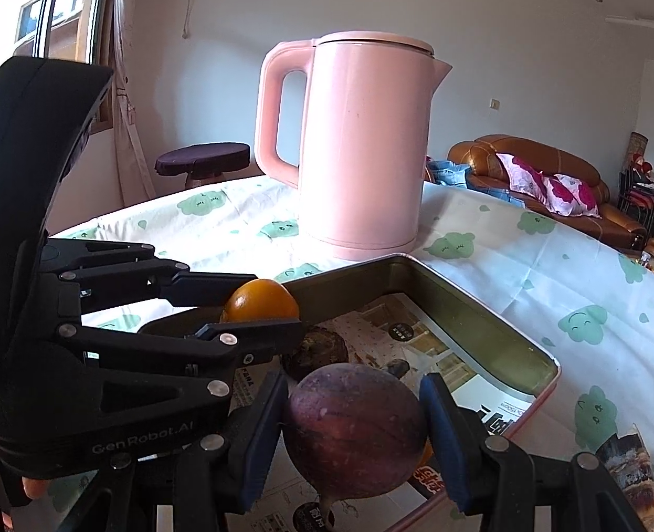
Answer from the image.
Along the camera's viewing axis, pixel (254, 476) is 6.8 cm out.
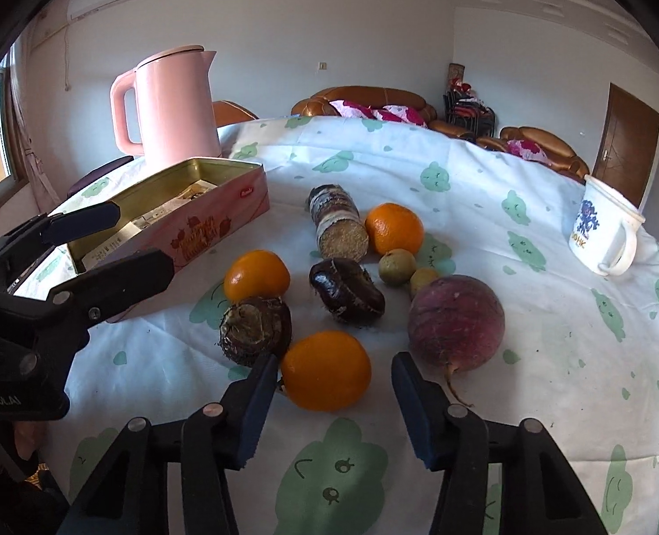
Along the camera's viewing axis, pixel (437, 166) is 34.8 cm out.
